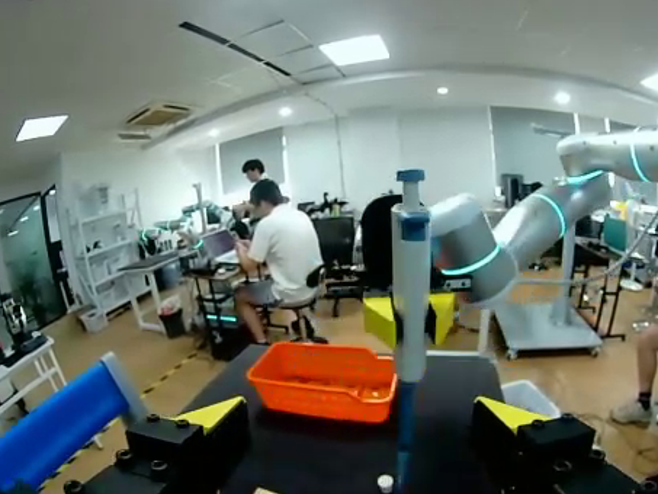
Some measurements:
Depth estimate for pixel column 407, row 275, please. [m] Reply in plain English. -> Roughly 0.18 m from the viewpoint.
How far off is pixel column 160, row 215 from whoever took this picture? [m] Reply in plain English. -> 5.03 m from the camera.
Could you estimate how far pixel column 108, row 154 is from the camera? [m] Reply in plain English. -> About 3.93 m from the camera.
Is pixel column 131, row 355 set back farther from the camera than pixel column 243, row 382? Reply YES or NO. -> YES
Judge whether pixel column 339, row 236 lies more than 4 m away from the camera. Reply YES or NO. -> NO
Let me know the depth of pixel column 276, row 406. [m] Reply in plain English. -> About 0.57 m.
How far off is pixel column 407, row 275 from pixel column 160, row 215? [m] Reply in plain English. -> About 5.81 m, straight-line.
